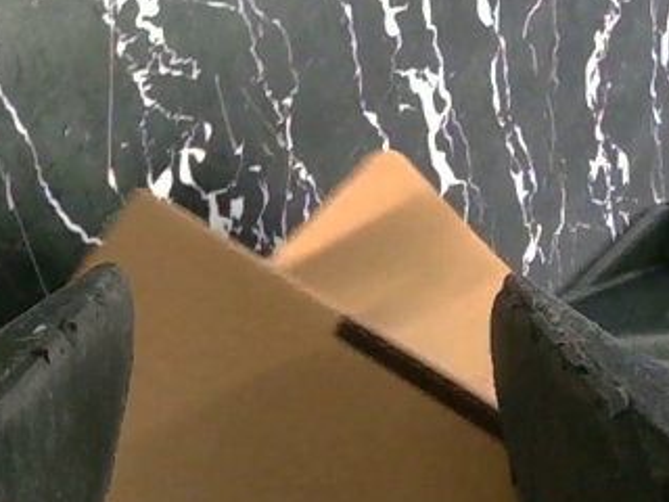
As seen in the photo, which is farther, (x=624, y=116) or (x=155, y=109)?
(x=624, y=116)

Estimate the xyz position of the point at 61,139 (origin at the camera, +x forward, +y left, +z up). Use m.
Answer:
(0.252, 0.077, 0.032)

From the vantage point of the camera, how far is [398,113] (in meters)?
0.369

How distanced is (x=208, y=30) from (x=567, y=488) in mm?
215

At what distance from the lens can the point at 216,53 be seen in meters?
0.290

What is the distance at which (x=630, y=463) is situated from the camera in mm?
84

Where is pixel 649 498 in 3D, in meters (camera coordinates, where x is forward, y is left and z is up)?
(0.080, -0.027, -0.021)

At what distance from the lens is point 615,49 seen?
51.8 centimetres

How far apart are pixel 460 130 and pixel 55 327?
320 millimetres

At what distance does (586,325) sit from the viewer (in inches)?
4.34

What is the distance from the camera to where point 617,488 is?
0.088 m

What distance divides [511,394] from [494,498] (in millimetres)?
29

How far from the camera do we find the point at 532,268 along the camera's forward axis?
0.483 meters

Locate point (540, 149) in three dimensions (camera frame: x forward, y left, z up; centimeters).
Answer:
(46.9, -10.7, 5.3)

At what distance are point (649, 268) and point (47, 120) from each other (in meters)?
0.164

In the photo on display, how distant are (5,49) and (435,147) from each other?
0.209 meters

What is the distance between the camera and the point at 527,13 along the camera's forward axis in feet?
1.431

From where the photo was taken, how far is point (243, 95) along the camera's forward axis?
30.2 centimetres

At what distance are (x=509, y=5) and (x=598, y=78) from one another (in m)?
0.112
